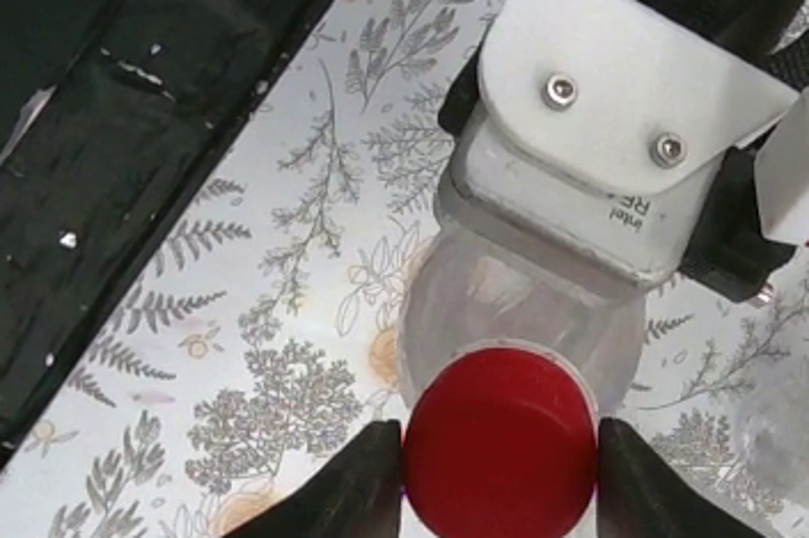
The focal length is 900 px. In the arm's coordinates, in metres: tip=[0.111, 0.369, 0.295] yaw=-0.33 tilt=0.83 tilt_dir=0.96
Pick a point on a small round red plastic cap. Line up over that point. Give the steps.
Small round red plastic cap: pixel (498, 436)
Where the gripper would land: (499, 441)
Offset right in the picture ~ -0.002 m
Offset up in the picture ~ 0.003 m
Picture right, in the arm's axes = (cos(yaw), sin(yaw)) = (cos(-0.33), sin(-0.33)) = (0.946, -0.324)
Picture up, in the arm's axes = (-sin(yaw), cos(yaw)) = (0.324, 0.946)
Move = offset right * picture right + offset up * picture up = -0.002 * (0.946, -0.324) + 0.003 * (0.324, 0.946) = (-0.001, 0.003) m
New position = tip + move = (0.111, 0.369) + (-0.001, 0.003) = (0.110, 0.372) m
Distance to move = sqrt((-0.001)**2 + 0.003**2) = 0.003 m
Already lined up (within 0.02 m)? 0.003 < 0.02, so yes
